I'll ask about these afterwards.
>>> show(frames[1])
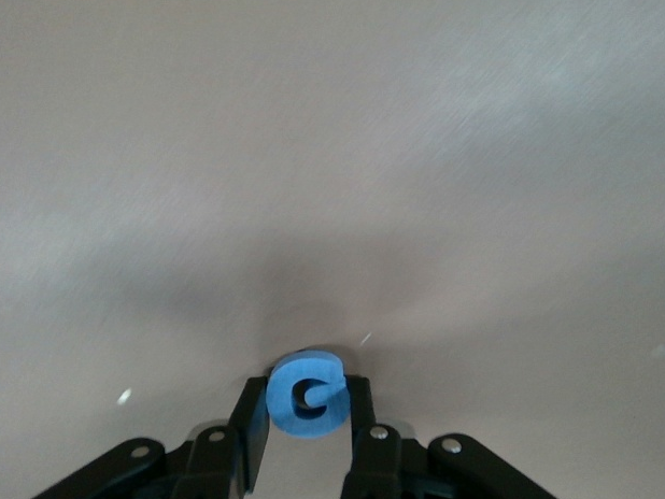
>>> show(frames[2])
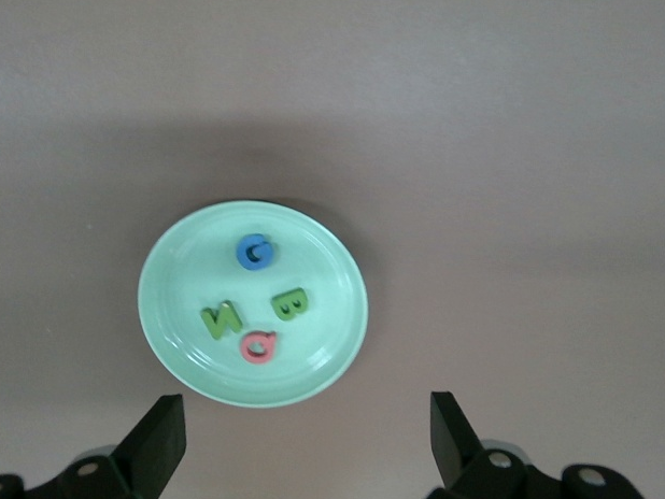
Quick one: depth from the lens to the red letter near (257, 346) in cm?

39.7 centimeters

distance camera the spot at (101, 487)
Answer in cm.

9.7 centimeters

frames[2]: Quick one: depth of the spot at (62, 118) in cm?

33.8 centimeters

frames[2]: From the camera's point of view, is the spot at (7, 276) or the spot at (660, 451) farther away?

the spot at (660, 451)

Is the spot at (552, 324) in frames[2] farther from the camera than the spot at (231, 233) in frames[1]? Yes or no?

yes

